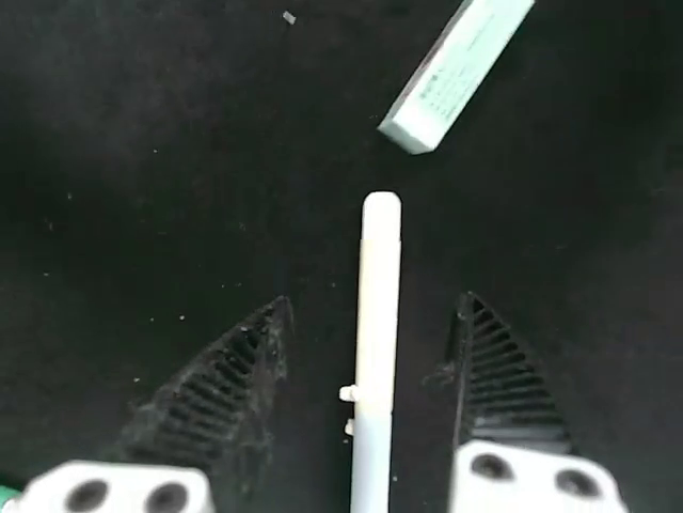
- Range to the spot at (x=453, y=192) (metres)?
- roughly 0.17 metres
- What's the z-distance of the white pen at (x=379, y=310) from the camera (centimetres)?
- roughly 15 centimetres
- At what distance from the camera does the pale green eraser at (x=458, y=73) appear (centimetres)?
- roughly 15 centimetres
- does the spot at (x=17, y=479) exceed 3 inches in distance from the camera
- yes
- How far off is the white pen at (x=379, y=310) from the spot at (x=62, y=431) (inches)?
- roughly 4 inches
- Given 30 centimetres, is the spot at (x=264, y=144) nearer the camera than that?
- yes
